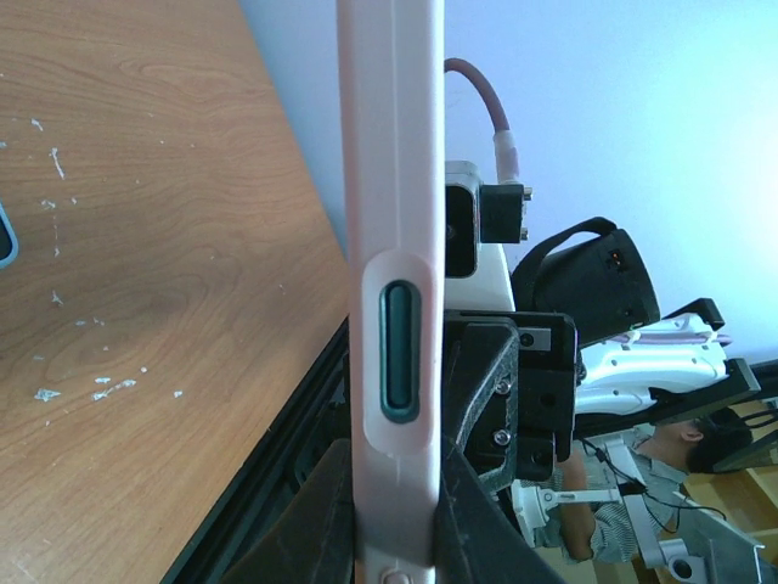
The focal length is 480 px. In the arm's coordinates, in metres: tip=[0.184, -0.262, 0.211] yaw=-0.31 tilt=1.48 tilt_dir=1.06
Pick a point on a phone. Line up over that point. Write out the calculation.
Phone: at (390, 41)
Where the gripper would land: left of the image
Offset right in the image ≈ -0.068 m (as if seen from straight overhead; perspective puts the point's pixel right of the landing spot)
Offset up in the image ≈ 0.010 m
Image right, in the arm's axes = (cos(yaw), sin(yaw)) = (cos(-0.31), sin(-0.31)) = (0.952, -0.305)
Image up, in the arm's axes = (-sin(yaw), cos(yaw)) = (0.305, 0.952)
Move = offset right × image right + offset up × image up = -0.068 × (0.952, -0.305) + 0.010 × (0.305, 0.952) = (-0.062, 0.030) m
Target = tip + move = (0.184, -0.262) + (-0.062, 0.030) = (0.122, -0.232) m
Length of the move = √((-0.062)² + 0.030²) = 0.069 m
Lined up to begin with (within 0.02 m)? 0.069 ≥ 0.02, so no
